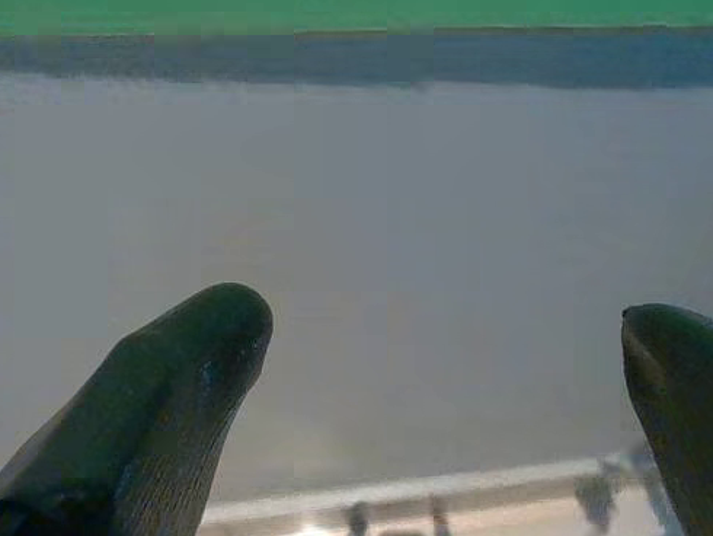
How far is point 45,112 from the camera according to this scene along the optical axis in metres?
0.202

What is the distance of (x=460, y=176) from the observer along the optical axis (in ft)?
0.820

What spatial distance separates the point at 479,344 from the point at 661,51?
220mm

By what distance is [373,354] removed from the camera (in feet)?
1.228

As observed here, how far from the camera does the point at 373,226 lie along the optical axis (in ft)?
0.890

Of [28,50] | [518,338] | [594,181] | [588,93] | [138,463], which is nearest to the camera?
[138,463]

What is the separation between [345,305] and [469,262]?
0.070 m

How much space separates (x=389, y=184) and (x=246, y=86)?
0.244ft

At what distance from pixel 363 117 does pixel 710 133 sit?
0.151m

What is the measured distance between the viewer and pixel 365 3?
178 millimetres

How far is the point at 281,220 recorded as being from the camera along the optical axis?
0.259 meters

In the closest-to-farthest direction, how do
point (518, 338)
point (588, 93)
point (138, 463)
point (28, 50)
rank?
point (138, 463) < point (28, 50) < point (588, 93) < point (518, 338)

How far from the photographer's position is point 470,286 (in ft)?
1.062

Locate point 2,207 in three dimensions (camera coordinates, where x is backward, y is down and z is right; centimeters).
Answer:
(-23.5, -2.3, -13.5)

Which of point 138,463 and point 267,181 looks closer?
point 138,463

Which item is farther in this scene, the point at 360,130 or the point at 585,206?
the point at 585,206

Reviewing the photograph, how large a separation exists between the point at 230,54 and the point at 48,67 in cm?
5.5

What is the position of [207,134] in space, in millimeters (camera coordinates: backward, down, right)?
(-216, -47, -53)

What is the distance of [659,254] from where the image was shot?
320 millimetres

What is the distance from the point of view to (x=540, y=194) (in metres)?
0.266

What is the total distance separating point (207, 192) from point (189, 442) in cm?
17.8

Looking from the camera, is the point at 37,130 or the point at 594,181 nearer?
the point at 37,130

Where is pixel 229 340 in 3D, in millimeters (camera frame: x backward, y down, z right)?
(-90, 11, -19)
